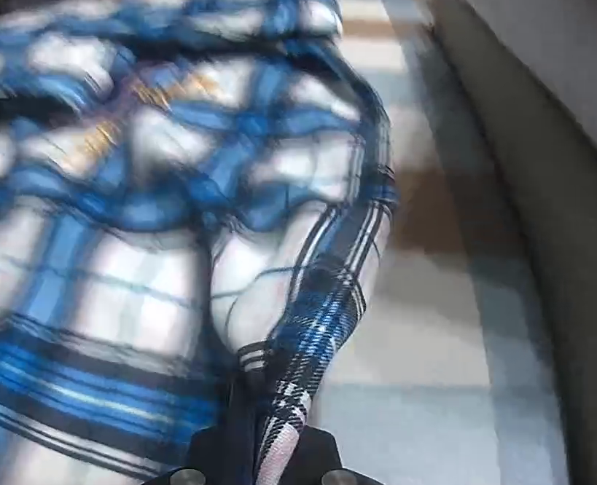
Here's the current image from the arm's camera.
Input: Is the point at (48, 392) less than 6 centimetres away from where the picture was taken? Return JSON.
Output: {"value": false}
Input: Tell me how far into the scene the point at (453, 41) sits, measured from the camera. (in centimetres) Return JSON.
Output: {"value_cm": 32.2}
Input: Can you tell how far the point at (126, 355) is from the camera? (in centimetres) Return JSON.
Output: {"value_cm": 15.5}
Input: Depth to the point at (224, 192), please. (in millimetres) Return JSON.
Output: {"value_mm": 195}
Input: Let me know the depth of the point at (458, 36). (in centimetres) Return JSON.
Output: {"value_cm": 30.5}
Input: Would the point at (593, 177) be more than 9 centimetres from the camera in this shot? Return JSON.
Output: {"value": true}
